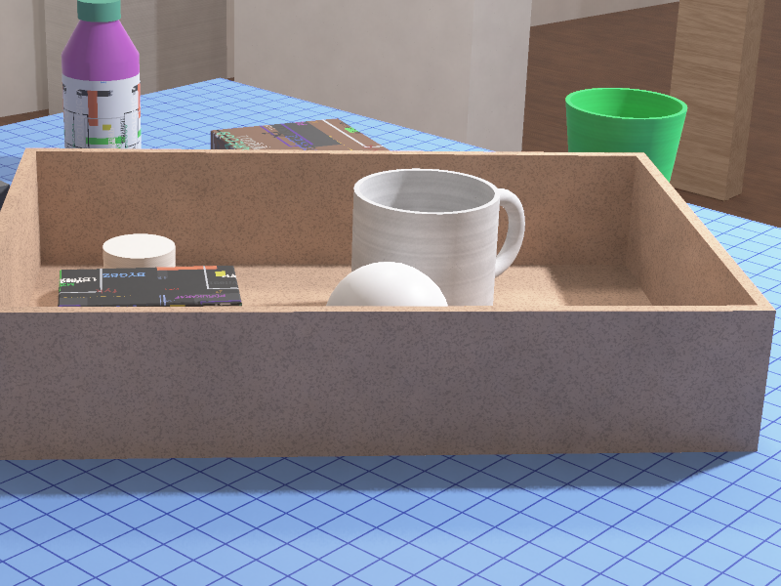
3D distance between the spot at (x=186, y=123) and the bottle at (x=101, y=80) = 190 millimetres
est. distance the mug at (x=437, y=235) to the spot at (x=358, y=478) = 165 millimetres
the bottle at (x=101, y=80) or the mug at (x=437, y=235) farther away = the bottle
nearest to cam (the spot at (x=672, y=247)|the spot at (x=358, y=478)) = the spot at (x=358, y=478)
